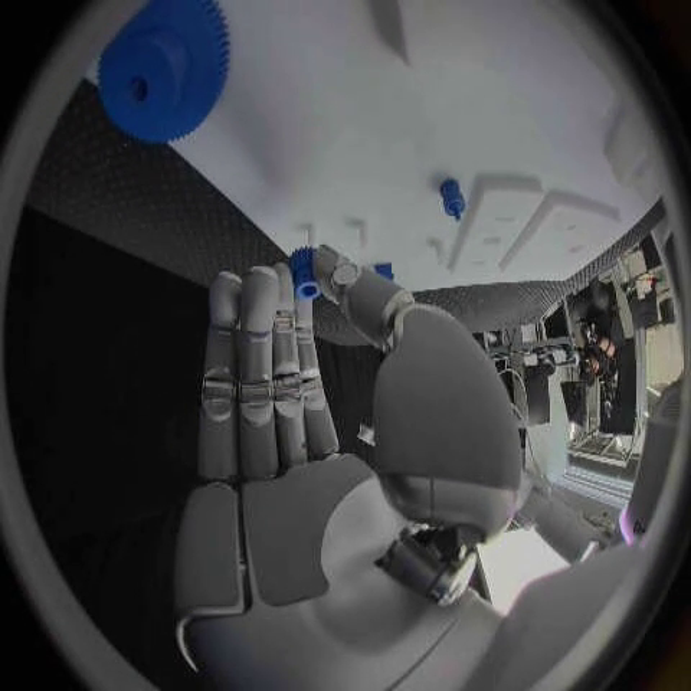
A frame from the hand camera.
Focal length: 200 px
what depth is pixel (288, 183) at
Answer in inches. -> 4.0 inches
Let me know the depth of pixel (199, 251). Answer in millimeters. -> 152 millimeters
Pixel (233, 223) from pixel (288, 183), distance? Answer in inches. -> 2.4 inches
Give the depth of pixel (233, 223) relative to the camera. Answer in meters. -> 0.131 meters
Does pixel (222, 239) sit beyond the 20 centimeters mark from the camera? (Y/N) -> N
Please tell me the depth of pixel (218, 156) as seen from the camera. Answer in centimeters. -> 7.5 centimeters
